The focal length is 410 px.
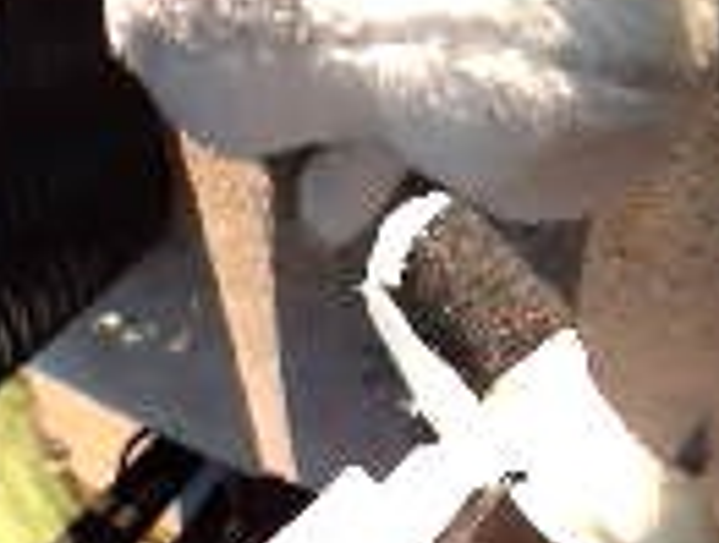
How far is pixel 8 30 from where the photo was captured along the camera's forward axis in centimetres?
7.9

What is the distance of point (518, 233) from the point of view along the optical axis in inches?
6.03

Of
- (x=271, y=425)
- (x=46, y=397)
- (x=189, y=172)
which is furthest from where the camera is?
(x=46, y=397)

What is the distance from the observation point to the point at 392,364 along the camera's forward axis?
192mm

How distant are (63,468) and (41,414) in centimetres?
43.7

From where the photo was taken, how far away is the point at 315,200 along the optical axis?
0.134 meters

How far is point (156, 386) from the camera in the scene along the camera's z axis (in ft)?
0.822

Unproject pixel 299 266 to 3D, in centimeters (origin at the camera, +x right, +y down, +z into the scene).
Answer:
(-2.5, -0.2, 18.0)

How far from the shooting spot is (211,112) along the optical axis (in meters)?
0.093

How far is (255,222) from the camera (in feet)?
0.573

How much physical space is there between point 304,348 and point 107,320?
13.8 centimetres

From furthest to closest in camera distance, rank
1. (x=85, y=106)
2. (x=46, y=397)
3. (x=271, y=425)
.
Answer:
(x=46, y=397)
(x=271, y=425)
(x=85, y=106)

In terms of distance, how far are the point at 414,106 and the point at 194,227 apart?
0.451 ft

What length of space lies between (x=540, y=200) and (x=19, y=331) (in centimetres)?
14.0

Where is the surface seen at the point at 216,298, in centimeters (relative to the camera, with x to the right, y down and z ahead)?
(-6.9, 1.4, 20.0)

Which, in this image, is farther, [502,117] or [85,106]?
[85,106]

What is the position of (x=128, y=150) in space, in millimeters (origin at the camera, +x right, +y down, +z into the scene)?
(-84, -49, 140)

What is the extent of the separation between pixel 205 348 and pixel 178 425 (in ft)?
0.299

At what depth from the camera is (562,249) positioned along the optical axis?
0.495 feet

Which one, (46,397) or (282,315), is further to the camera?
(46,397)

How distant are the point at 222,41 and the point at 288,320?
0.459ft

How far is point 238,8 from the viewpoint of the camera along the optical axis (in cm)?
6.9
